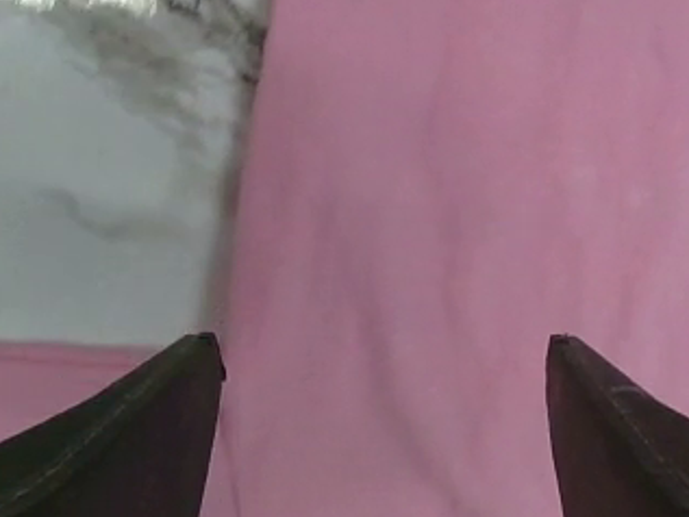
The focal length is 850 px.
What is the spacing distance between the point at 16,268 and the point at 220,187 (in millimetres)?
54

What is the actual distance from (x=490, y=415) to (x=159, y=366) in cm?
15.8

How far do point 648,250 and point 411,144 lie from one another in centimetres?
9.0

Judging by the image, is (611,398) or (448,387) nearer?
(611,398)

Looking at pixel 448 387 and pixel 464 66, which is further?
pixel 448 387

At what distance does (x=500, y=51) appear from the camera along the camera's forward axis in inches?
9.47

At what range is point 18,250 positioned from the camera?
0.218 meters

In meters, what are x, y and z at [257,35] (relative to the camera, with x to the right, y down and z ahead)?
(-0.022, -0.058, 0.222)

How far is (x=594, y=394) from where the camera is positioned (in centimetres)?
11.2

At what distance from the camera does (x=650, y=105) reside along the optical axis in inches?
10.16

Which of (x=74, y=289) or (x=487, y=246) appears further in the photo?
(x=487, y=246)

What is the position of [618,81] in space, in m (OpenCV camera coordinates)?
(0.084, -0.054, 0.253)

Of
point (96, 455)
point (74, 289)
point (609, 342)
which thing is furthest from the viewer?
point (609, 342)

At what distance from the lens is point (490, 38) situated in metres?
0.239

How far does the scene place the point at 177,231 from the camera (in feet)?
0.746

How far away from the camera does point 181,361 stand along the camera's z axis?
0.132 meters

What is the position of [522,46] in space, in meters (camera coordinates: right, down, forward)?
(0.052, -0.061, 0.242)

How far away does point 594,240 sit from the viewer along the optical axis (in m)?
0.263

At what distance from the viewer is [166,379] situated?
0.123 meters

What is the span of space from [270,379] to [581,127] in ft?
0.389

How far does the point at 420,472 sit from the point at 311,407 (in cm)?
4.3

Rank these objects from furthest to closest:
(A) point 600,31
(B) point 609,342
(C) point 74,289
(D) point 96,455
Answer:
(B) point 609,342, (A) point 600,31, (C) point 74,289, (D) point 96,455
